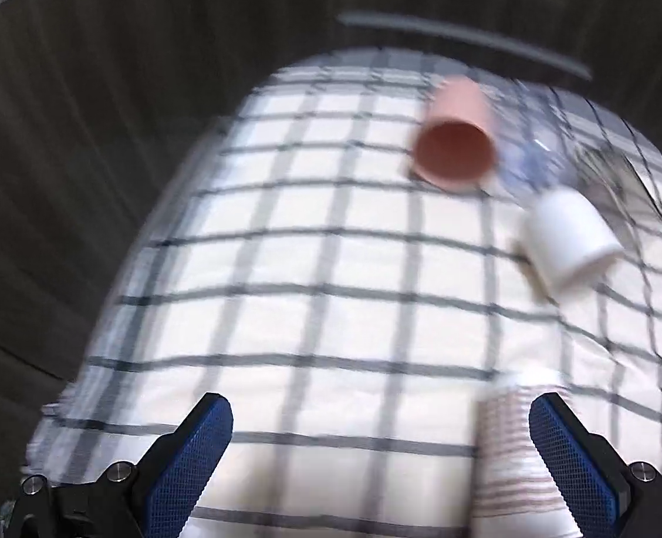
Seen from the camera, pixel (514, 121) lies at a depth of 34.7 cm.
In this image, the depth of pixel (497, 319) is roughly 23.1 cm.
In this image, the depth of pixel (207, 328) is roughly 23.9 cm.
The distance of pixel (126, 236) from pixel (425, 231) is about 74.4 cm.
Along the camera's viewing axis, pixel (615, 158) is 26.0 cm out.
